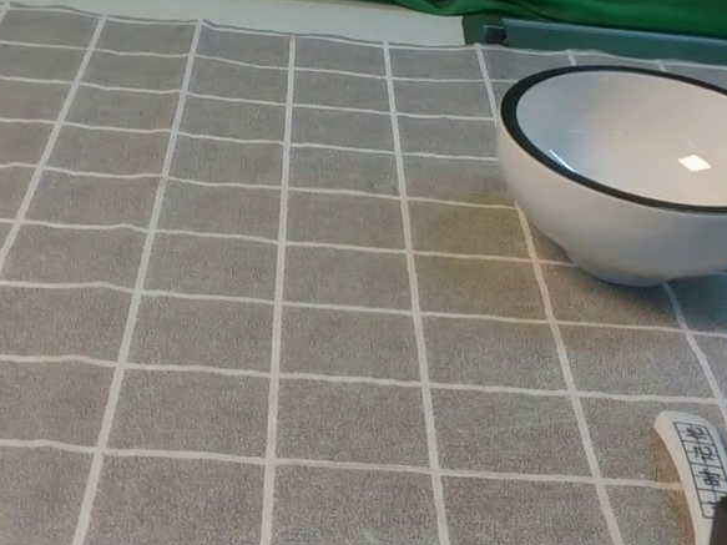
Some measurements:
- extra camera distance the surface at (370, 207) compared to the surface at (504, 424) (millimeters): 98
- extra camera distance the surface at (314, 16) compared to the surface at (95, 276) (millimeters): 213
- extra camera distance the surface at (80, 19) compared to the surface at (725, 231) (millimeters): 189
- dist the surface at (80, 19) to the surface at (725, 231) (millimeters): 339
